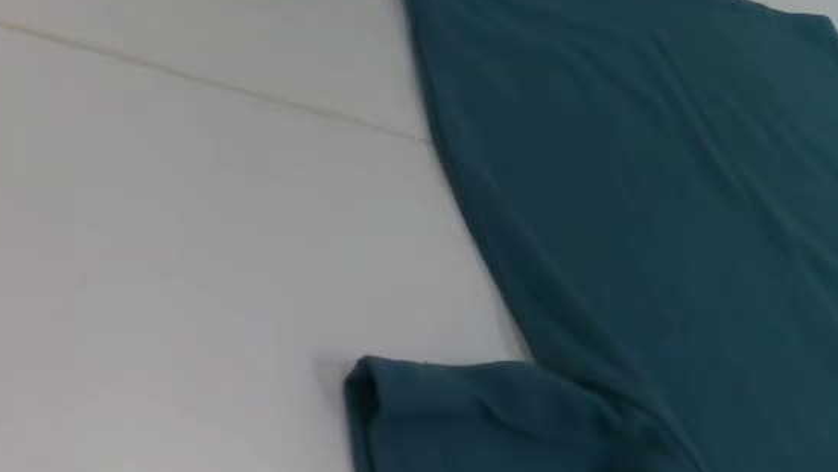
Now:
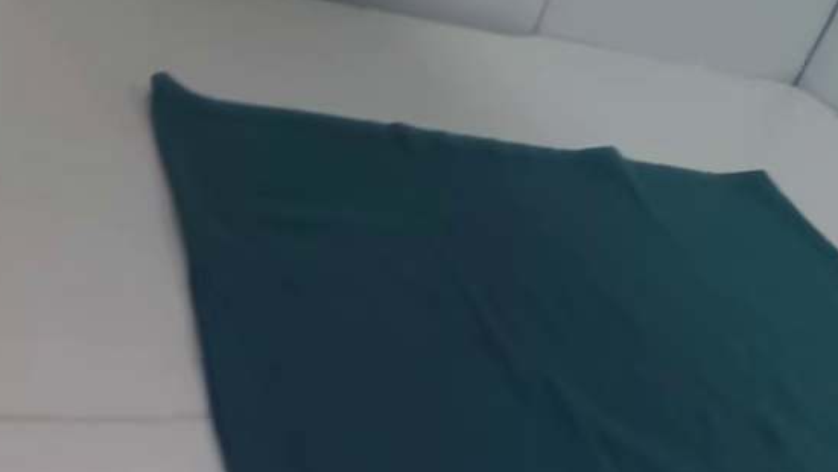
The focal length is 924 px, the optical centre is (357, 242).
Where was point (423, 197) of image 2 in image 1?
[637, 16]
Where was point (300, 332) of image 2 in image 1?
[516, 99]
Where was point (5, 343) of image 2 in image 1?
[246, 35]
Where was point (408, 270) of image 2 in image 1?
[620, 74]
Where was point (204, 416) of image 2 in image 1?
[426, 143]
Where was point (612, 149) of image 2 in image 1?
[826, 19]
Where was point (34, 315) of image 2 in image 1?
[271, 21]
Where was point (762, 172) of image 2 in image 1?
out of view
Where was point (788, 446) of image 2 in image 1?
out of view
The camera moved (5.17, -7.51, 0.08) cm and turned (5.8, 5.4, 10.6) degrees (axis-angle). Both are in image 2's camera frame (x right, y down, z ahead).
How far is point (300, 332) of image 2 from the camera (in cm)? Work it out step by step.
In image 1: (516, 99)
Lens distortion: small
Without the rotation = (516, 99) rotated by (-5.8, -5.4, -10.6) degrees = (407, 176)
Parallax in y = 176 - 332 = -156 px
Pixels from centre = 176 - 242 = -66 px
Depth = (focal length * move down - pixels from centre * move ahead) / parallax = (924 * (-7.51) - (-66) * 0.08) / (-156) = (-6939.24 - (-5.28)) / (-156) = -6933.96 / (-156) = 44.4 cm
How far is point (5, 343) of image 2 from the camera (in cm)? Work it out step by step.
In image 1: (246, 35)
Lens distortion: small
Without the rotation = (246, 35) rotated by (-5.8, -5.4, -10.6) degrees = (131, 160)
Parallax in y = 160 - 343 = -183 px
Pixels from centre = 160 - 242 = -82 px
Depth = (focal length * move down - pixels from centre * move ahead) / parallax = (924 * (-7.51) - (-82) * 0.08) / (-183) = (-6939.24 - (-6.56)) / (-183) = -6932.68 / (-183) = 37.9 cm
